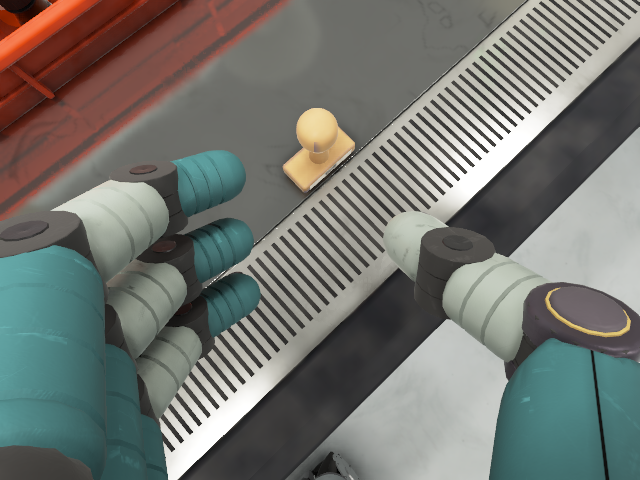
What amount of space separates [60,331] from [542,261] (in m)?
1.220

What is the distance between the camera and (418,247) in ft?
0.568

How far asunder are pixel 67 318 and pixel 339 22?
14.71 inches

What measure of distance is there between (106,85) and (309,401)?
0.345 meters

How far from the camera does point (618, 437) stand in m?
0.084

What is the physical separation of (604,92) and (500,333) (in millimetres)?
309

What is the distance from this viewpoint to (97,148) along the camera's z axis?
347 mm

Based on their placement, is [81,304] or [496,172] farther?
[496,172]

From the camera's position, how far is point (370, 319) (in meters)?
0.295

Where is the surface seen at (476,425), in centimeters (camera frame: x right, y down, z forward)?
(42.2, 50.0, 100.3)

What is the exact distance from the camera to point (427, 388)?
102.3cm

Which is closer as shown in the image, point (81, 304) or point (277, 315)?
point (81, 304)

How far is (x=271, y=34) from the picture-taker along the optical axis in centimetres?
36.4

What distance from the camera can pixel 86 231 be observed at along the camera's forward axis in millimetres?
114

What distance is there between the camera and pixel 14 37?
11.29 inches

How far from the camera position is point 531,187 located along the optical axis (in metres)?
0.310

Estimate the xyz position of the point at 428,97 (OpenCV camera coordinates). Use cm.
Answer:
(10.2, -13.4, 35.0)

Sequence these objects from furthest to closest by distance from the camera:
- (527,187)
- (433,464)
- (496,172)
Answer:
(433,464) > (496,172) > (527,187)

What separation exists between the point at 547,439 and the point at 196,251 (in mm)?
147

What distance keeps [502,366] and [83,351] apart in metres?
1.148

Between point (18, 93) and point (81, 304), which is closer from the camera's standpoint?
point (81, 304)

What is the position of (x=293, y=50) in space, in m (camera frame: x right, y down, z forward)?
(-0.026, -0.183, 0.361)

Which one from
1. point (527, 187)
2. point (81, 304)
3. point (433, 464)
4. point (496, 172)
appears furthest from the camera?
point (433, 464)
